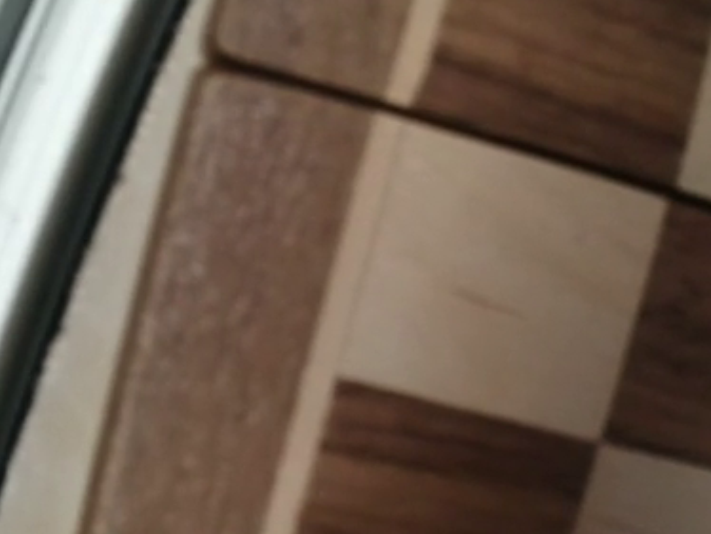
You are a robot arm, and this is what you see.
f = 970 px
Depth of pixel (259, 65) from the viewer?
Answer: 10.3 cm.
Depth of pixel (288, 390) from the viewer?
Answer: 10.3 cm.
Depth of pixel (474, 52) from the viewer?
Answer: 10.5 cm.
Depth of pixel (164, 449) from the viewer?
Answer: 10.3 cm.
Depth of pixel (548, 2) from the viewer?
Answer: 10.5 cm.
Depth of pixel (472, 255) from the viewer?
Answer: 10.5 cm.
